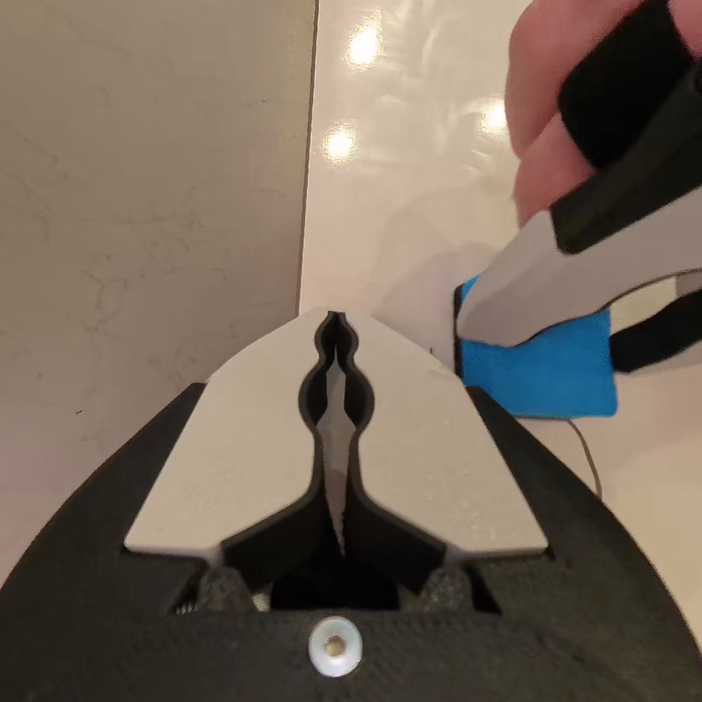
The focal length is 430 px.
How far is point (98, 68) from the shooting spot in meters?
0.138

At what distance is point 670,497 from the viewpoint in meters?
0.180

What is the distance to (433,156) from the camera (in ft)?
0.569

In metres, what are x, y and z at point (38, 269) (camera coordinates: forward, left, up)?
(0.124, 0.092, 0.024)

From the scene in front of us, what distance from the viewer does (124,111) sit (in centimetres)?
13.9

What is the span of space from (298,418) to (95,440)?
0.073 m

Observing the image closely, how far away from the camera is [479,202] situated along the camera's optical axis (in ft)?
0.579

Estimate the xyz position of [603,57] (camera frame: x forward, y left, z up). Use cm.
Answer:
(8.9, -5.0, 5.9)

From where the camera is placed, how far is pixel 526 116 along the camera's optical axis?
11.0 cm

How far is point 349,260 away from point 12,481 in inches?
4.74

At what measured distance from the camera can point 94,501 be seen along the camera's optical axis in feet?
0.223

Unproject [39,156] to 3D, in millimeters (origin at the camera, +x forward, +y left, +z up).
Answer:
(129, 96, 60)

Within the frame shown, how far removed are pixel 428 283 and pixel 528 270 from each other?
5.9 centimetres

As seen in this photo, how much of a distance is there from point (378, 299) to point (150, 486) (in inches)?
4.06

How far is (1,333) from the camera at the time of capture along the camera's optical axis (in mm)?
118

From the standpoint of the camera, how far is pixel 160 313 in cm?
13.2

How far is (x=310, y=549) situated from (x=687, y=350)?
0.127m
